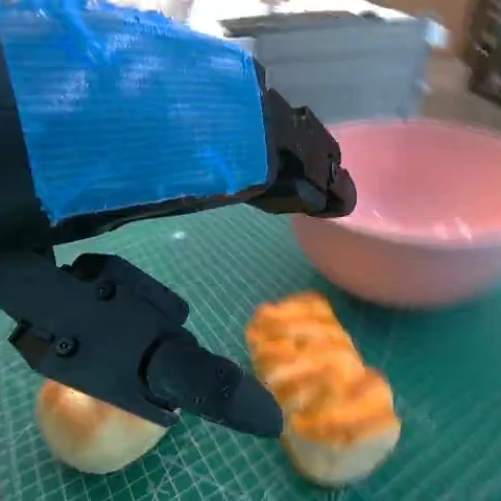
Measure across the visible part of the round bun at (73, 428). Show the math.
True size ≈ 5.7 cm
Endpoints: (36, 413), (140, 456)
Apparent size = √((140 - 36)² + (456 - 413)²) = 113 px
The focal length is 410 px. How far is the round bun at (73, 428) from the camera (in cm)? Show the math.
Depth = focal length × true size / apparent size = 410 × 5.7 / 113 = 20.7 cm
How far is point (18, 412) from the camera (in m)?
0.253
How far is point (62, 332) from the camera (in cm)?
7.7
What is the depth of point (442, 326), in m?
0.306
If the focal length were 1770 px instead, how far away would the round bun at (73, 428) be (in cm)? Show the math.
Depth = focal length × true size / apparent size = 1770 × 5.7 / 113 = 89.3 cm
